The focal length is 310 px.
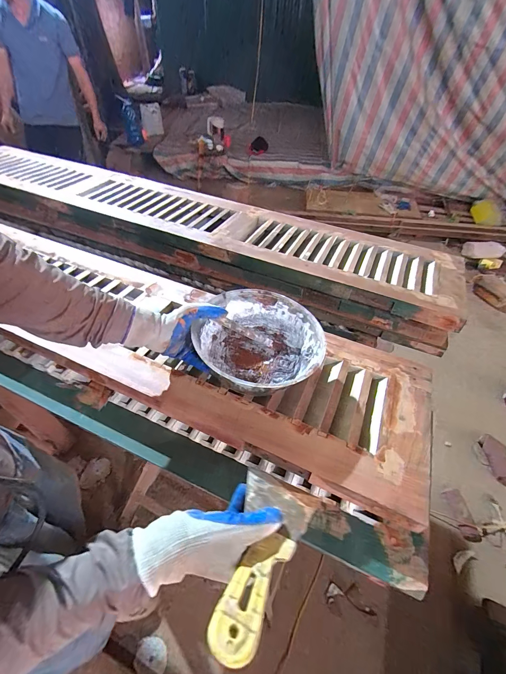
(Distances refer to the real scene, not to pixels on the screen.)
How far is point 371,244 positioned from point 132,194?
80.2 cm

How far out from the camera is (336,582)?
3.259ft

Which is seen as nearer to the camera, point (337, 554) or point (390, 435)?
point (337, 554)

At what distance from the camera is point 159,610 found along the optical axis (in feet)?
3.092

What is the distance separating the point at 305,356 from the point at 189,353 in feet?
0.657

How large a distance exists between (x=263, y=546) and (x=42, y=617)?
19.2 cm

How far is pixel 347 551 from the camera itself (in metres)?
0.399

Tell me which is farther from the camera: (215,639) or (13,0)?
(13,0)

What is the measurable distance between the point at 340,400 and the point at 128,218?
78.2 centimetres

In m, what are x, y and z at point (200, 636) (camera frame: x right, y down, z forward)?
(-0.156, 0.884, 0.905)

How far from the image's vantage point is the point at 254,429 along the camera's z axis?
0.457 meters

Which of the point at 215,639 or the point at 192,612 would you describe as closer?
the point at 215,639

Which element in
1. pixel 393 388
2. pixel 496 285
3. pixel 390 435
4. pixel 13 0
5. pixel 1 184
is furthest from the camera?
pixel 496 285

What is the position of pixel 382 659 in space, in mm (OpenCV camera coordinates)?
(372, 930, 881)

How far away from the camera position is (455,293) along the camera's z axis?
0.720 meters

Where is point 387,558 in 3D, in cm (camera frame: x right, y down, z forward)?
(17.4, 28.6, 39.6)

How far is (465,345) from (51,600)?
2.261 metres

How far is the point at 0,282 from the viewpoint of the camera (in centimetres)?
34.7

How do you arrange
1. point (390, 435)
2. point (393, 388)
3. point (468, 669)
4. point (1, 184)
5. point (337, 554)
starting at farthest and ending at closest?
point (1, 184) > point (468, 669) > point (393, 388) > point (390, 435) > point (337, 554)

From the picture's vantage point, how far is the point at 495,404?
5.248 feet

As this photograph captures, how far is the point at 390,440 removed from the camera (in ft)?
1.510

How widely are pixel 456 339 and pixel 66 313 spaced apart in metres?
2.178

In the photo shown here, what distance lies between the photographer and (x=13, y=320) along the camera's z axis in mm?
379
